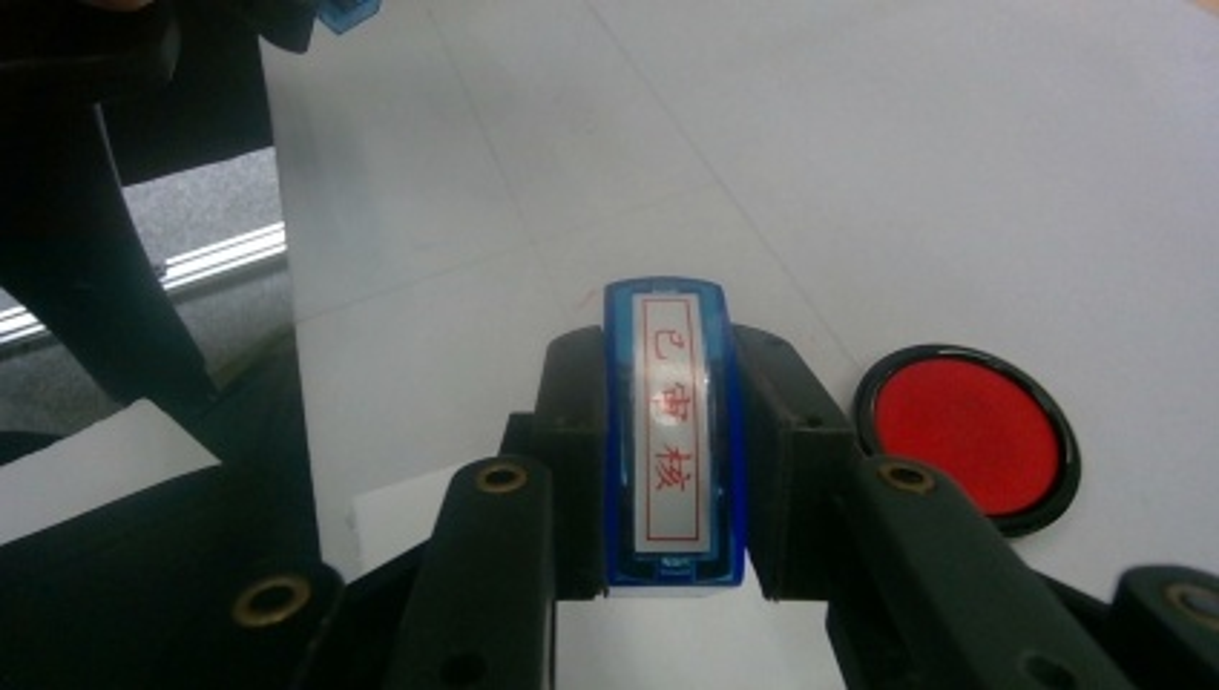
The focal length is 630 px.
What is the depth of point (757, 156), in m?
0.301
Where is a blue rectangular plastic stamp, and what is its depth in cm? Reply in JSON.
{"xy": [674, 481], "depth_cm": 8.8}
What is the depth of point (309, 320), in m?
0.265
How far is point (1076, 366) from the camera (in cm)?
22.7
